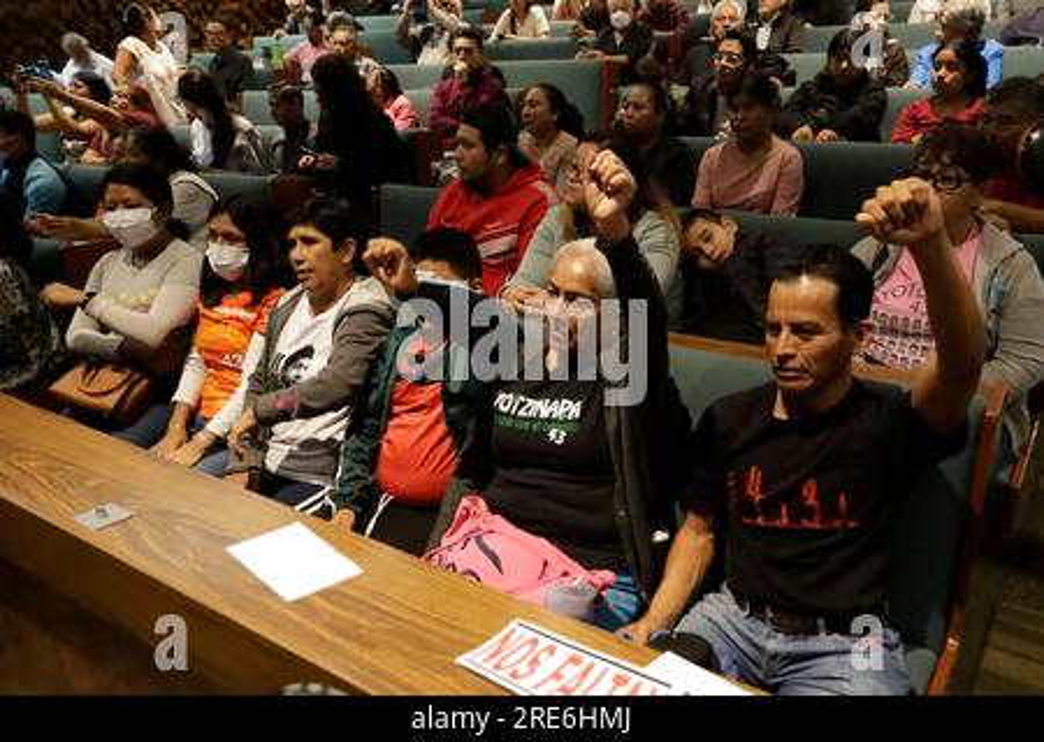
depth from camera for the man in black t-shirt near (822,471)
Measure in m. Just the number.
2.668
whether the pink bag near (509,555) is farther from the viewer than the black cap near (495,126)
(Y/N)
N
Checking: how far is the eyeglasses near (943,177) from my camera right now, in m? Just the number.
3.212
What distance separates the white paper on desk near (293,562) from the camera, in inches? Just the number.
100.2
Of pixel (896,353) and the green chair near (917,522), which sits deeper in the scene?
pixel (896,353)
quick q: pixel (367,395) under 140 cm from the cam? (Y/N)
N
